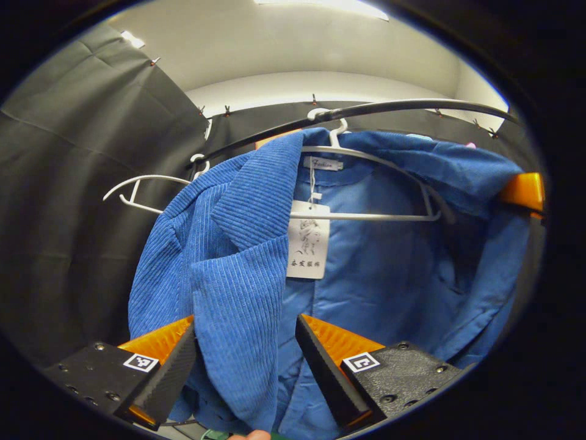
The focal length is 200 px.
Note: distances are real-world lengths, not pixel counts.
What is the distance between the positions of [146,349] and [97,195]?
595 mm

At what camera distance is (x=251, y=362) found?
0.109 meters

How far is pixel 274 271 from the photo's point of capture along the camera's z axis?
0.146 m

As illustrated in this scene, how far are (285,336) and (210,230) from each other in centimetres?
18.3

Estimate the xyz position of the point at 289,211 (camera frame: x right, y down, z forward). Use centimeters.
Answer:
(-0.2, -0.8, 16.8)

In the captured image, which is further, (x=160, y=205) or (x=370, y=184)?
(x=160, y=205)

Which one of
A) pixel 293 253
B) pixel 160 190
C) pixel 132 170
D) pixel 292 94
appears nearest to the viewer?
pixel 293 253

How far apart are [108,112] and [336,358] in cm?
81.2

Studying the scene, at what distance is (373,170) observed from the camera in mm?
236

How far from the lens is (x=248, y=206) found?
0.155 metres

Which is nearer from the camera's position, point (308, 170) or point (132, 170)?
point (308, 170)

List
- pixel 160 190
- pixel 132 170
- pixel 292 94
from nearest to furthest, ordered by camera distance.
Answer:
pixel 132 170 → pixel 160 190 → pixel 292 94

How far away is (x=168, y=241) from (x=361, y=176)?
9.36 inches

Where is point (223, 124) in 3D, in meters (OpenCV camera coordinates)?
(-0.361, -0.616, 0.929)

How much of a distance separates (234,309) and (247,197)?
0.328ft

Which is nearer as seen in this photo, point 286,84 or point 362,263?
point 362,263

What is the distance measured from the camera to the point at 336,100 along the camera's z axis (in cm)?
85.7

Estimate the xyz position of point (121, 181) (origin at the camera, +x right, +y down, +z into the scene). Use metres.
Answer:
(-0.549, -0.150, 0.442)

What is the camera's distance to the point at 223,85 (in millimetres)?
1538

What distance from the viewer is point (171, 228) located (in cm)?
15.8

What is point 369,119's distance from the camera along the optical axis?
0.780 meters

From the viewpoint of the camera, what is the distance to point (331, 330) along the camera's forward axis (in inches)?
4.60

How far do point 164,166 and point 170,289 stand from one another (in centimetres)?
74.1
